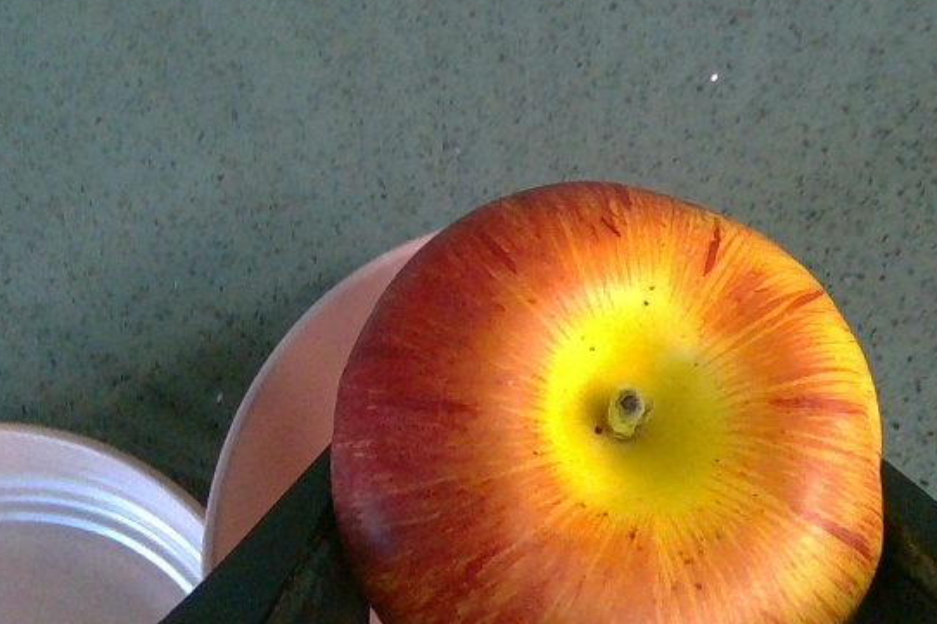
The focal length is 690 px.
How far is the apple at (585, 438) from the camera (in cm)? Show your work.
True size ≈ 6.1 cm
Opposite edges: (332, 438), (880, 438)
Size in the image = 880 − 332 = 548 px
Depth = focal length × true size ÷ size in the image = 690 × 6.1 ÷ 548 = 7.7 cm
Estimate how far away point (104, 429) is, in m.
0.202
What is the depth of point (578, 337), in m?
0.078
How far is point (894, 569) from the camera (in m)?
0.075
